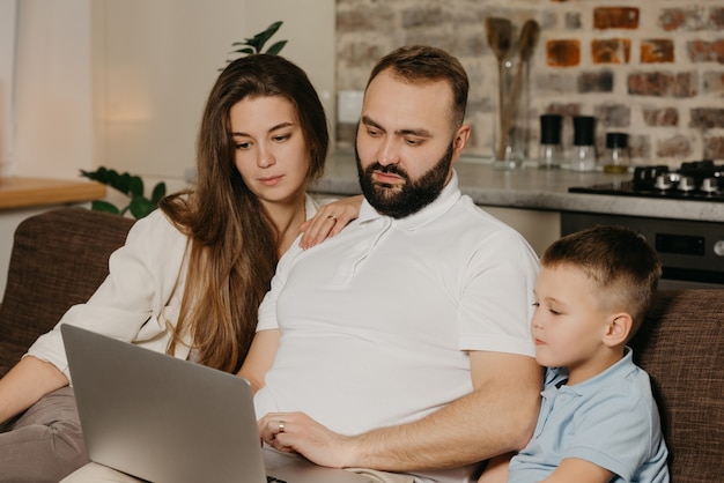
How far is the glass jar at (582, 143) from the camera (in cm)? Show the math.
Edge pixels: (583, 115), (583, 171)
Real span ≈ 18.3 cm
Span in the image = 171 − 115 = 56 px
Focal length ≈ 1110 px
Depth = focal length × real span / span in the image = 1110 × 18.3 / 56 = 362.7 cm
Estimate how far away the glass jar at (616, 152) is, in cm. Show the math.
Edge pixels: (618, 132), (616, 173)
Real span ≈ 13.5 cm
Span in the image = √((618 − 616)² + (173 − 132)²) = 41 px
Depth = focal length × real span / span in the image = 1110 × 13.5 / 41 = 365.5 cm
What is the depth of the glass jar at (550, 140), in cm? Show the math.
Edge pixels: (551, 113), (550, 168)
Real span ≈ 18.5 cm
Span in the image = √((551 − 550)² + (168 − 113)²) = 55 px
Depth = focal length × real span / span in the image = 1110 × 18.5 / 55 = 373.4 cm
